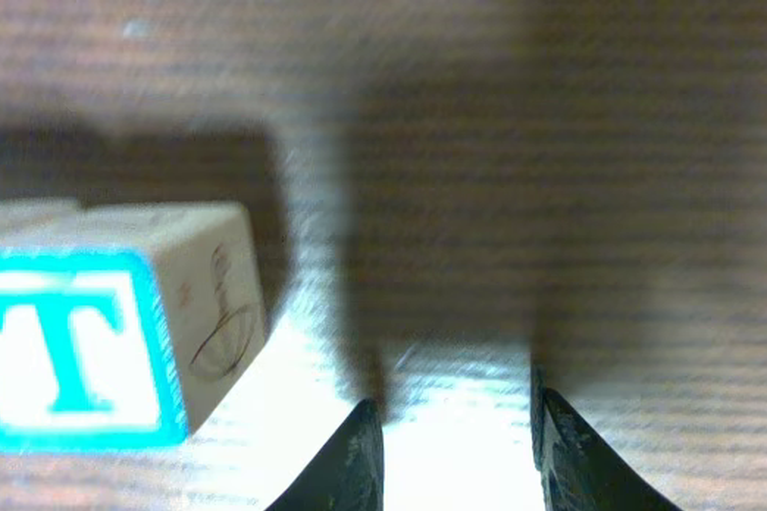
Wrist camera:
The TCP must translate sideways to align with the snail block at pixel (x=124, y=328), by 0.042 m left.
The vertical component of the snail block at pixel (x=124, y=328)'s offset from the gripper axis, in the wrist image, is 0.037 m up.
